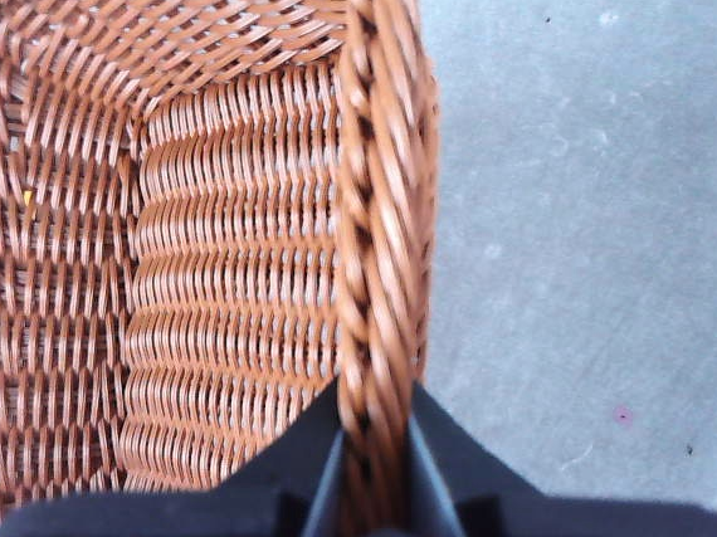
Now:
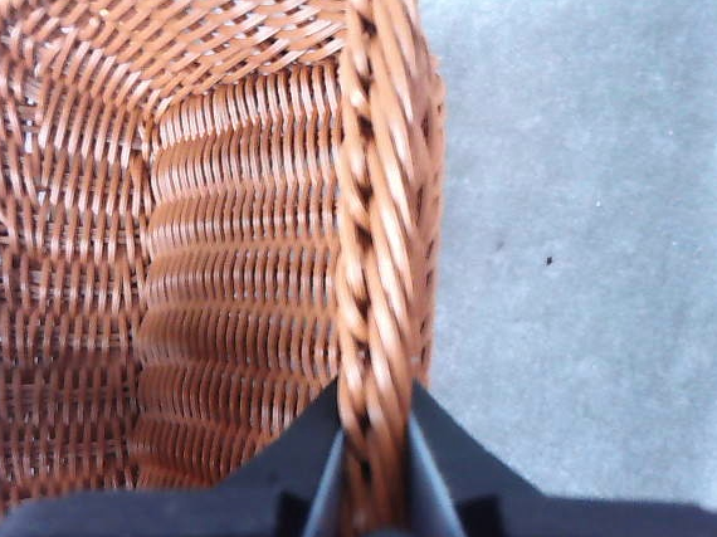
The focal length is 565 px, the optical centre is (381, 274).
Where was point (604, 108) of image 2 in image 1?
hidden
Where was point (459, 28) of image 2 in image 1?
hidden
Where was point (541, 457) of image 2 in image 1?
hidden
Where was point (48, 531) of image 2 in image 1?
on the gripper
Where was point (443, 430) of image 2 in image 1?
on the gripper
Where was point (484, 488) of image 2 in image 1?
on the gripper
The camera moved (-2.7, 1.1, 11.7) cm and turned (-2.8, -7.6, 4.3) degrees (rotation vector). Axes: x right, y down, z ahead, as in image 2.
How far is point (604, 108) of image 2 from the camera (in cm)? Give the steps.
Match in image 1: hidden, so can't triangulate
Estimated depth ≈ 26.2 cm
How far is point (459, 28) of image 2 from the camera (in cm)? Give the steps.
Match in image 1: hidden, so can't triangulate
Estimated depth ≈ 30.0 cm
